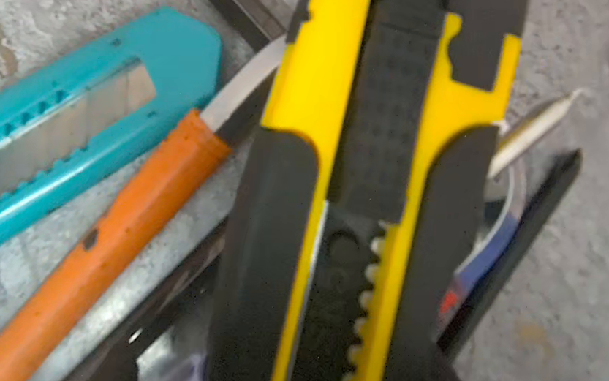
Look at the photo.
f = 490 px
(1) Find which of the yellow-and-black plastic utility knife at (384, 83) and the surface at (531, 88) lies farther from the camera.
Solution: surface at (531, 88)
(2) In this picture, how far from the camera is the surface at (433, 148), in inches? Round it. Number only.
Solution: 3
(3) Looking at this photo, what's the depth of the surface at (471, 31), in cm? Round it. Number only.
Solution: 8
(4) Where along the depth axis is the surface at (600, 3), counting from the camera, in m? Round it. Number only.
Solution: 0.11
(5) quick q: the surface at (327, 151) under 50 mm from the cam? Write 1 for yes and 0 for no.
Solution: 0
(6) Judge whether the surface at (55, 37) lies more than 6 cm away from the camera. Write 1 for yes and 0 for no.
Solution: 1
